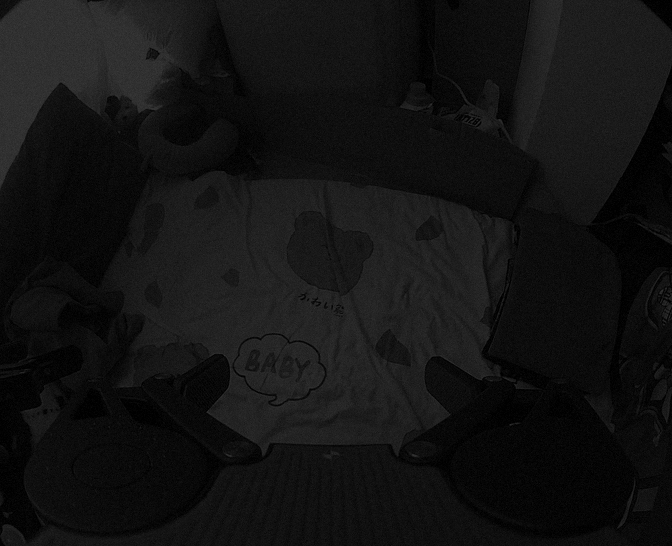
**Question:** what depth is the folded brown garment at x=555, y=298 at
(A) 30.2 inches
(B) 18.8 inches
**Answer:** B

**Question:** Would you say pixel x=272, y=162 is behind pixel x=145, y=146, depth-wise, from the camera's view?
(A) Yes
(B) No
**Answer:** A

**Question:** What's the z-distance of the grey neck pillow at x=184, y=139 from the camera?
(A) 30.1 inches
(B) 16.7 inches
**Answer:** A

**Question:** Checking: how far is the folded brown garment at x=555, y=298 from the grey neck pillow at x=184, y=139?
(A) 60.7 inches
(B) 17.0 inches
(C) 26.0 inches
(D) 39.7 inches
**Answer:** D

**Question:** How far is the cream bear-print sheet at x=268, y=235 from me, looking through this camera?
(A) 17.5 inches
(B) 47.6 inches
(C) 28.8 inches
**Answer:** C

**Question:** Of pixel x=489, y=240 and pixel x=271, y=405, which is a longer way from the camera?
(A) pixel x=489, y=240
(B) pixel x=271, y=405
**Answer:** A

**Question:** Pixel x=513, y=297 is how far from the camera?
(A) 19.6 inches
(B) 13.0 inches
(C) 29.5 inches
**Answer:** A

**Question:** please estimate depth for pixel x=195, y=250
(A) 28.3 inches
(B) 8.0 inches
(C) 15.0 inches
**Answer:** A

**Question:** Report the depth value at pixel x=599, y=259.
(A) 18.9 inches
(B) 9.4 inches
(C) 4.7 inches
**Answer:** A

